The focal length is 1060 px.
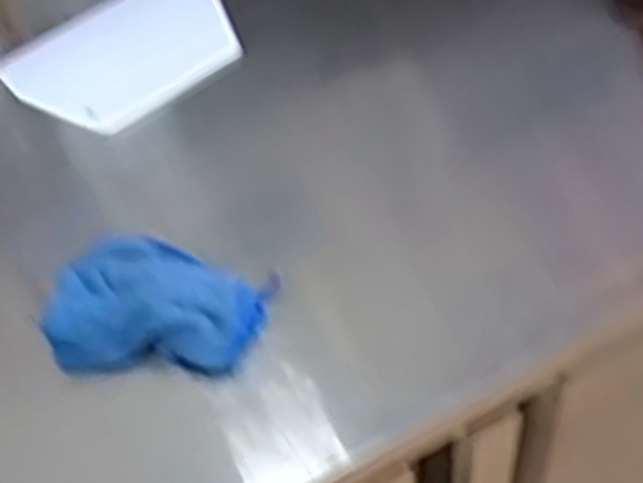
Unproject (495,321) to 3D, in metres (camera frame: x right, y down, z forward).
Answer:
(0.257, 0.118, 1.561)

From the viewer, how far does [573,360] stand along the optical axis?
5.038ft

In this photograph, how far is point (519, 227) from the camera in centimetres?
152.1

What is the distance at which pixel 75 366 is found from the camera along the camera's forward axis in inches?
27.98

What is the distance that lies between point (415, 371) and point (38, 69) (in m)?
0.873

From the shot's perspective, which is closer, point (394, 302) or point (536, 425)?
point (536, 425)

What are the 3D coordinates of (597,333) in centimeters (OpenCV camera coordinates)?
(40.7, 13.5, 155.2)

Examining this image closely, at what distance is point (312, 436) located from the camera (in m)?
1.588

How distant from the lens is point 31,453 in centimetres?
137.7

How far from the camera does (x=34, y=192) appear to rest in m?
1.310

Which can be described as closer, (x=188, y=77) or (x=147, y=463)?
(x=188, y=77)

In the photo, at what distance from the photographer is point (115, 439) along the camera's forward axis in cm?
140.3

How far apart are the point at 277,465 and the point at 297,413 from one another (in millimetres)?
80

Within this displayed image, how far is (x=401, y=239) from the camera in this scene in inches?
59.35

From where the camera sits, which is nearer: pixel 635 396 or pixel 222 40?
pixel 222 40

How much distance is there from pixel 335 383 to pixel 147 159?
44.9 cm

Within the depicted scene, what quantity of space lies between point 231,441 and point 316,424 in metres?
0.131

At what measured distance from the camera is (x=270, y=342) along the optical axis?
1533 mm

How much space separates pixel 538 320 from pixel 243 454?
0.473 meters

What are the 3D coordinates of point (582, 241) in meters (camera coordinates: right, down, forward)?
(0.381, 0.000, 1.532)

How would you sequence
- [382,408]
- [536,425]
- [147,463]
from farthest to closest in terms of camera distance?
[382,408] > [147,463] > [536,425]

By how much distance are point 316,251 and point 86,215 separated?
1.060ft

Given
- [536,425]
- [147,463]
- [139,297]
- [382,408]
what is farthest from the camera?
[382,408]
